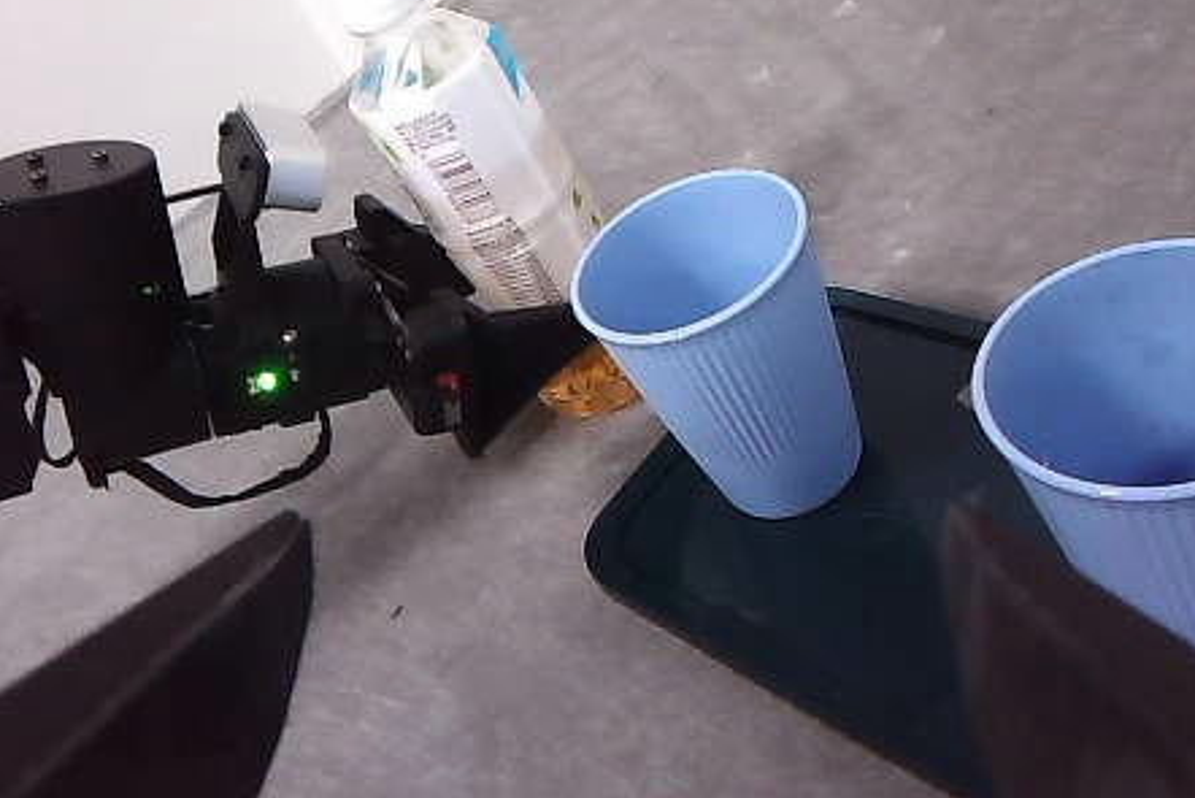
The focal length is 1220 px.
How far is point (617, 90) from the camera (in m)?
0.711
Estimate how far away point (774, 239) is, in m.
0.399
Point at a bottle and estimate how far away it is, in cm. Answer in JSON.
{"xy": [444, 98], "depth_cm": 40.7}
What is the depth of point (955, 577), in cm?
11.8
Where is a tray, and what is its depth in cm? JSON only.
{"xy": [823, 604], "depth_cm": 38.7}
